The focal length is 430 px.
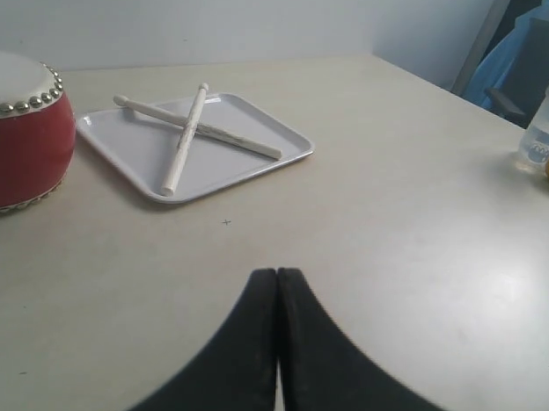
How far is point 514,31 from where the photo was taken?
1.548 metres

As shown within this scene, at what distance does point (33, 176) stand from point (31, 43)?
0.317 meters

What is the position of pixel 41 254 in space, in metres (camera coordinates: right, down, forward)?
(-0.184, 0.038, 0.347)

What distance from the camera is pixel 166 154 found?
499mm

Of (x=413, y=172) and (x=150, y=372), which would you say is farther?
(x=413, y=172)

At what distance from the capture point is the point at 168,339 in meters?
0.312

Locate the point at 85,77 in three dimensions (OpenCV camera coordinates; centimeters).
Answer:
(-27.2, -18.4, 61.8)

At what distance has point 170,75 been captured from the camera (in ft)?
2.274

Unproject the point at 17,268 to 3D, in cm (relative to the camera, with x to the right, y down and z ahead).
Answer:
(-19.4, 4.7, 33.2)

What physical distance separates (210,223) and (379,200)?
0.710ft

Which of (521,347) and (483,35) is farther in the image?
(483,35)

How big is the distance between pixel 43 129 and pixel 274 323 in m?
0.327

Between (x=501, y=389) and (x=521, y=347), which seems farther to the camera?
(x=521, y=347)

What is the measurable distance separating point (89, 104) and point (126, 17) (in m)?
0.169

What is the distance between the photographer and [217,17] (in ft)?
2.401

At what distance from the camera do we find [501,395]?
0.337 meters

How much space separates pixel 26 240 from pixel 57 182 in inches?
2.53

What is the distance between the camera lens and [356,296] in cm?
38.7

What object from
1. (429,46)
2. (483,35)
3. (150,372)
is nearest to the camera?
(150,372)

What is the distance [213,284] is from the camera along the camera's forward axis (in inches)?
14.18

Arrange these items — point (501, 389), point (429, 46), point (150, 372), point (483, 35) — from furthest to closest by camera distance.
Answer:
point (483, 35) > point (429, 46) > point (501, 389) > point (150, 372)

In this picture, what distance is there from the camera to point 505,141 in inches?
30.54

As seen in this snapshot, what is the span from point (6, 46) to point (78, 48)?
9.2 cm
